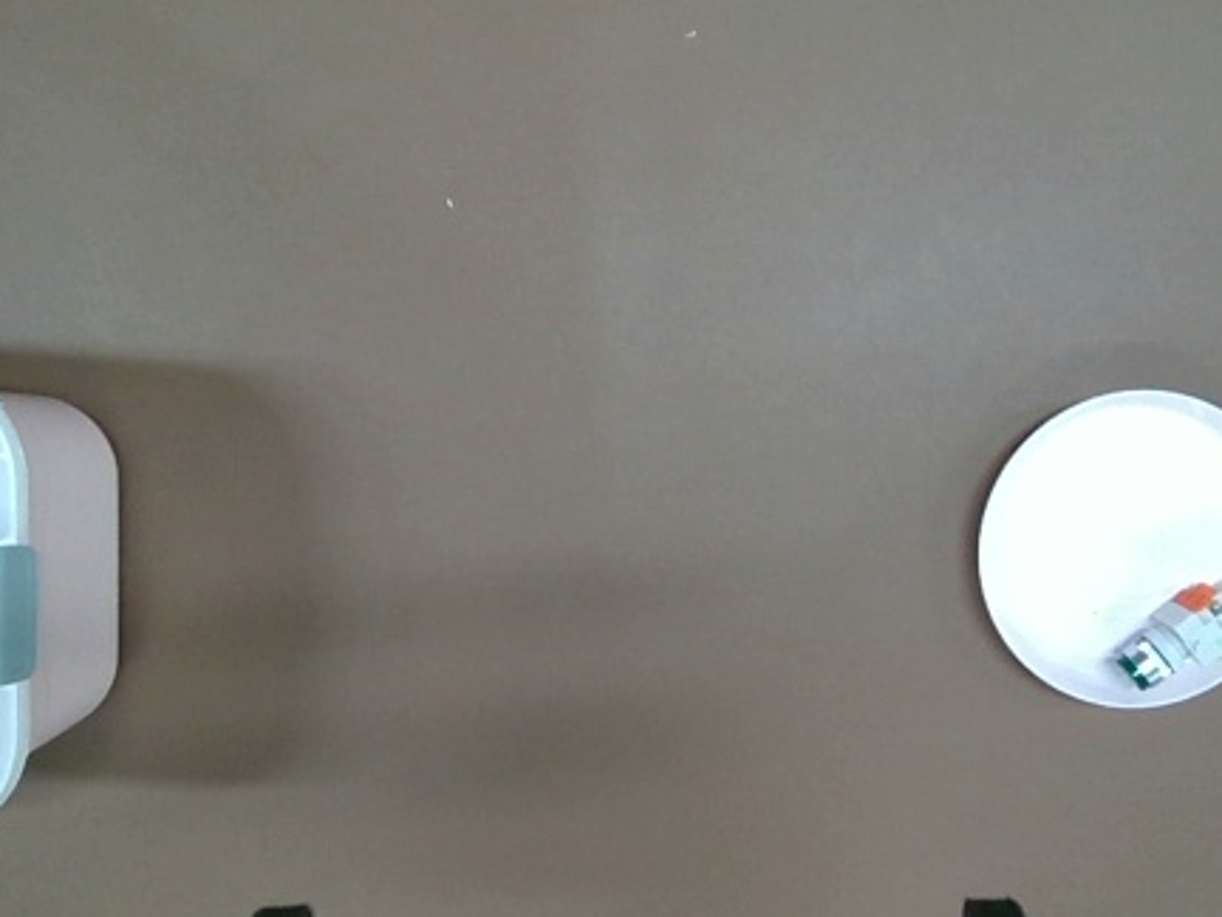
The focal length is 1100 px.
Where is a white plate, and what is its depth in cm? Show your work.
Location: (1144, 493)
Opposite edges: (1138, 391), (1138, 706)
Apparent size = 706 − 391 = 315 px
Actual size ≈ 18.3 cm
Depth = focal length × actual size / apparent size = 1100 × 18.3 / 315 = 63.9 cm
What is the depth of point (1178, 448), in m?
0.637
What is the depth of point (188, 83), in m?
0.622
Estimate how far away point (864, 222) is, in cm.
62.8
